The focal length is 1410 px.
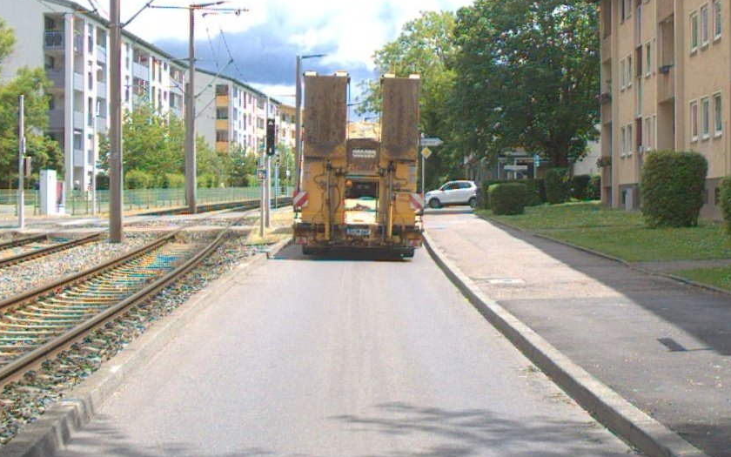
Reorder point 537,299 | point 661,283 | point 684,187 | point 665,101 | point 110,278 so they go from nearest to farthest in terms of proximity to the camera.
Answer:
point 537,299
point 661,283
point 110,278
point 684,187
point 665,101

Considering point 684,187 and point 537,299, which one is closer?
point 537,299

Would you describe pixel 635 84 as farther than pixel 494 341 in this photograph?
Yes

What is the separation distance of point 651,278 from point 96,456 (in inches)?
514

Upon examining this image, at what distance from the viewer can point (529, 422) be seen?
29.6 ft

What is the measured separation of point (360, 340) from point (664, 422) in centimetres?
539

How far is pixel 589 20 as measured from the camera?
67726 millimetres

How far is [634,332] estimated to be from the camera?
1294cm

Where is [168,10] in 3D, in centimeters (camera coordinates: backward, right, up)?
(-3657, -516, 542)

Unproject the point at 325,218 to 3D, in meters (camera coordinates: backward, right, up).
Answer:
(-27.15, -0.77, 0.17)

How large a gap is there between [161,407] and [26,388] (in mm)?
2146

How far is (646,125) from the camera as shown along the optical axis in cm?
5494

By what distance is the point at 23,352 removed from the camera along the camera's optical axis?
13483 mm

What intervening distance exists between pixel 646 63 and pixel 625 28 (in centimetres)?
568

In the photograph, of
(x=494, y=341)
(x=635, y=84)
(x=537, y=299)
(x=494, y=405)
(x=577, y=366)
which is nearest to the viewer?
(x=494, y=405)

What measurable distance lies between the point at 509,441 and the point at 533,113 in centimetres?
6146

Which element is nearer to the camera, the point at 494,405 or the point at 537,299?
the point at 494,405

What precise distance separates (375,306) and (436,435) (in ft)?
29.1

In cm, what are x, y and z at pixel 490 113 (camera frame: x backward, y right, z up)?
(-7312, 653, 572)

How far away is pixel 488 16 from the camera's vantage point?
70.4 meters

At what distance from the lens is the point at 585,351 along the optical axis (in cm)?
1171

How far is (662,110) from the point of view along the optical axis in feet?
167

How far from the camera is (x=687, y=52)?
153ft
